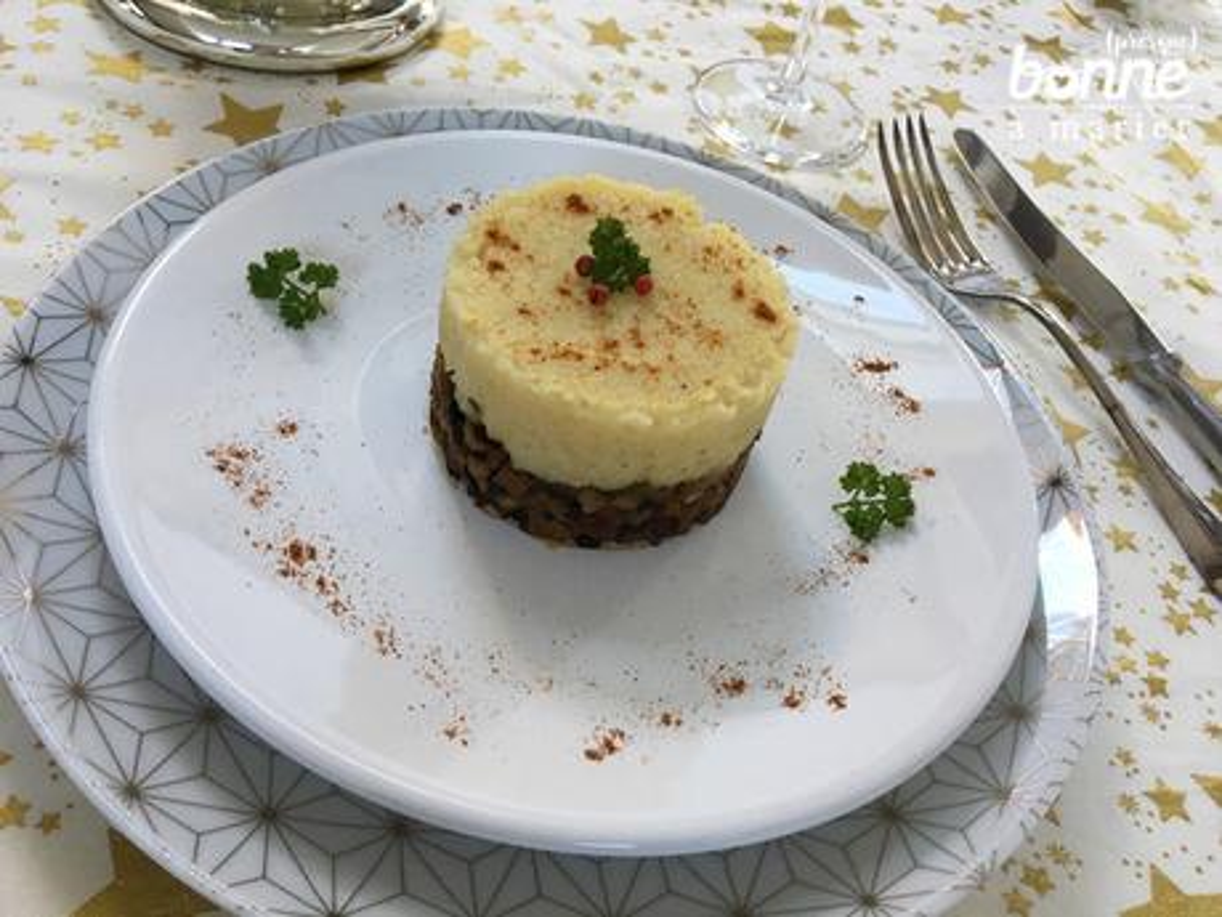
> is the parsley sprig garnish seen at <293, 285> nearer to camera compared to the stemmed glass base seen at <779, 115>
Yes
> is the spot at <490, 487> nearer to camera compared to the spot at <920, 99>
Yes
> is the spot at <479, 81> nearer to camera compared to the white dinner plate seen at <511, 610>
No
> From the camera, how far is the spot at <692, 306>? Reply in plain English.
561 millimeters or so.
